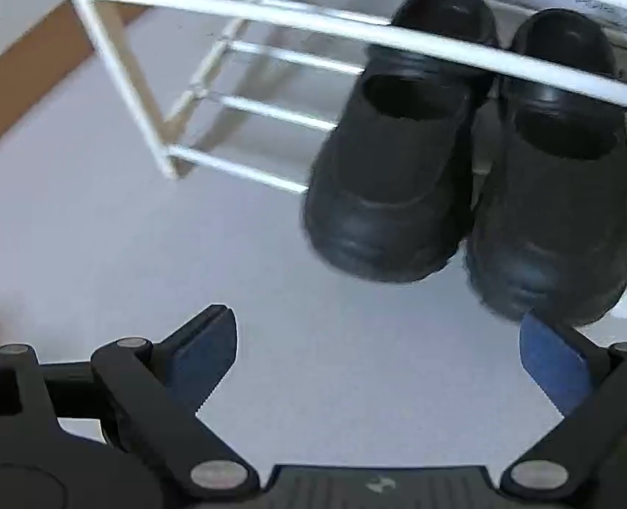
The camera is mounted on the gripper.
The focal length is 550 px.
Query: Is the point at (466, 295) located more distant from the camera compared to the point at (254, 88)?
Result: no
Query: I'd like the distance from the camera to the point at (45, 246). Answer in millimeters.
Result: 490
Query: Tell me the distance from the camera to the point at (27, 42). Answer in millimeters.
Result: 505
Query: Need the closer of the point at (226, 69) and the point at (395, 39) to the camera.
Result: point at (395, 39)
Query: please estimate depth for the point at (488, 418)
Answer in millimeters.
Result: 356
Query: Report the point-to-point distance between the point at (466, 295) and the point at (488, 418). Answer in millimeters.
Result: 94
